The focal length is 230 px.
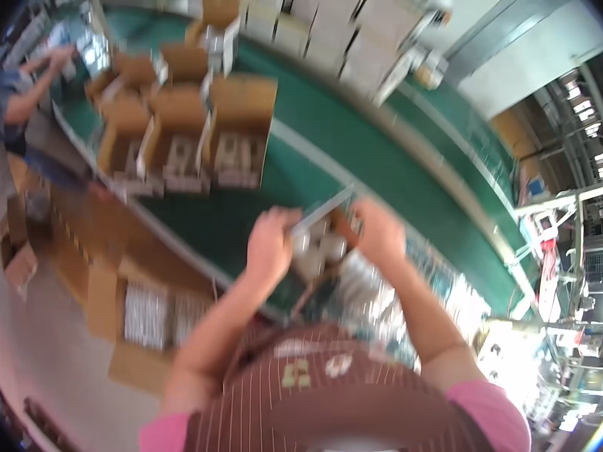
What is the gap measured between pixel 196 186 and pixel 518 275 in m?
1.278

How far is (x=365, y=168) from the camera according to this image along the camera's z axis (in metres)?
0.682

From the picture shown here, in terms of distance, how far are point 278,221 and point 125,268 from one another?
0.920 meters

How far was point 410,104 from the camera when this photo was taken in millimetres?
753

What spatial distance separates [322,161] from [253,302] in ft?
1.459

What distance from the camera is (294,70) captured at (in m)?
0.623

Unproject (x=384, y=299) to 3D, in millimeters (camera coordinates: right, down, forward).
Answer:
(185, 164, 480)

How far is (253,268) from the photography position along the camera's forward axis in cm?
35.4

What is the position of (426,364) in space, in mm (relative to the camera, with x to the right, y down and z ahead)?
(213, 237, 302)

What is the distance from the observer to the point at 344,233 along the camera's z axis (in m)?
0.489

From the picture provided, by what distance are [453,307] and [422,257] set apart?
247 millimetres

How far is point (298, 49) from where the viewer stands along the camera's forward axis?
583 millimetres

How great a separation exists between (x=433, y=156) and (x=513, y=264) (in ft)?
2.119

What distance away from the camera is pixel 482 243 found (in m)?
0.717

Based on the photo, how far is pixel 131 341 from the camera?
0.755 metres

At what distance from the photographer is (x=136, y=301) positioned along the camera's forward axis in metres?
0.815

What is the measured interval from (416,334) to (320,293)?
10.83 inches

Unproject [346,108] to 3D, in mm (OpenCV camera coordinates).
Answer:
(137, -361, 639)
